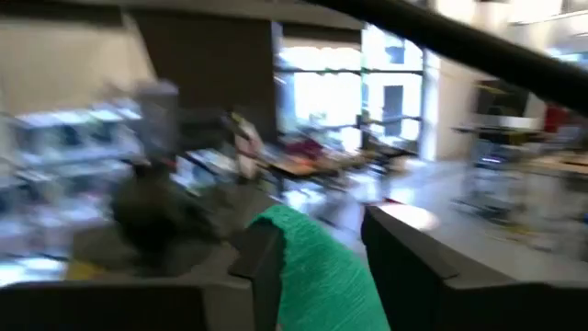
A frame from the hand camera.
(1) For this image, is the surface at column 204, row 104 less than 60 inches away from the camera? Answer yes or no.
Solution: No
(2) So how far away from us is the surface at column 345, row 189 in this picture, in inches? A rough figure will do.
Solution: 162 inches
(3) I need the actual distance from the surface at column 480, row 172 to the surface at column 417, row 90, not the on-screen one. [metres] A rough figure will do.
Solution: 1.60 metres
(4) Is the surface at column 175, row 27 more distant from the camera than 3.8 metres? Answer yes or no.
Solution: No
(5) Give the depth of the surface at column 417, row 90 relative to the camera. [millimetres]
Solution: 4523 millimetres
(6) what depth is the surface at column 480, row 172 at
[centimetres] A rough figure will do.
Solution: 359 centimetres
